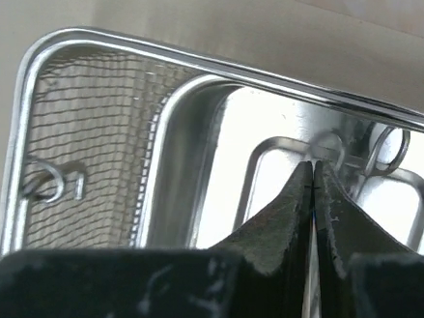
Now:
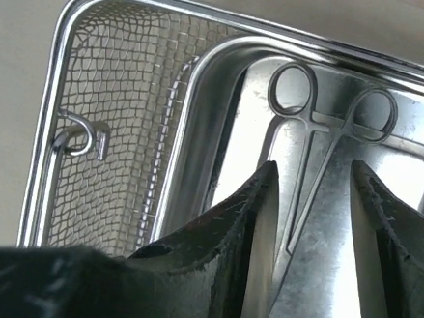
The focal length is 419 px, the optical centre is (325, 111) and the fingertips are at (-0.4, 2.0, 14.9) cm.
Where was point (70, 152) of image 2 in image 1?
[40, 198]
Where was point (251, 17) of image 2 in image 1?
[223, 62]
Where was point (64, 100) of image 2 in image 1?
[33, 145]
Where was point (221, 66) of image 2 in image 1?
[198, 98]
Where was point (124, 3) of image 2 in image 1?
[91, 46]
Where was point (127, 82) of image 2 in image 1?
[104, 118]
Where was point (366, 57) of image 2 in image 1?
[352, 102]
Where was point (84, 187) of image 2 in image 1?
[63, 227]
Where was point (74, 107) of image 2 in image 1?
[46, 151]
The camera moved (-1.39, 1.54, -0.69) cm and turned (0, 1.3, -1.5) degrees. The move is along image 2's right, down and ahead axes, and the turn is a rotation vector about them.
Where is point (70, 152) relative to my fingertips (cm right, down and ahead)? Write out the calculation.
Same point in image 1: (40, 198)
Lens distortion: small
Without the rotation = (40, 198) rotated by (0, -1.3, 1.5) degrees = (24, 192)
Disparity in x = 24 − 70 = -46 px
Pixels from centre = 24 − 325 = -301 px
Depth = (focal length × move right − pixels from centre × move ahead) ÷ disparity = (419 × (-1.39) − (-301) × (-0.69)) ÷ (-46) = (-582.41 − 207.69) ÷ (-46) = -790.1 ÷ (-46) = 17.2 cm
Right of the camera = (x − centre x) × depth ÷ focal length = (70 − 325) × 17.2 ÷ 419 = -10.5 cm
Down from the camera = (y − centre y) × depth ÷ focal length = (152 − 111) × 17.2 ÷ 419 = 1.7 cm
Offset = (right, down, depth) − fingertips = (-10.5, 1.7, 17.2) − (-0.4, 2.0, 14.9) = (-10.1, -0.3, 2.3) cm
Is that point where the fingertips would close? no
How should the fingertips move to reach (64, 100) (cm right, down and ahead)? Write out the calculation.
Same point in image 1: (33, 145)
Lens distortion: small
Without the rotation = (33, 145) rotated by (0, -1.3, 1.5) degrees = (18, 138)
Disparity in x = 18 − 64 = -46 px
Pixels from centre = 18 − 325 = -307 px
Depth = (focal length × move right − pixels from centre × move ahead) ÷ disparity = (419 × (-1.39) − (-307) × (-0.69)) ÷ (-46) = (-582.41 − 211.83) ÷ (-46) = -794.24 ÷ (-46) = 17.3 cm
Right of the camera = (x − centre x) × depth ÷ focal length = (64 − 325) × 17.3 ÷ 419 = -10.8 cm
Down from the camera = (y − centre y) × depth ÷ focal length = (100 − 111) × 17.3 ÷ 419 = -0.5 cm
Offset = (right, down, depth) − fingertips = (-10.8, -0.5, 17.3) − (-0.4, 2.0, 14.9) = (-10.4, -2.5, 2.4) cm
Is that point where the fingertips would close? no
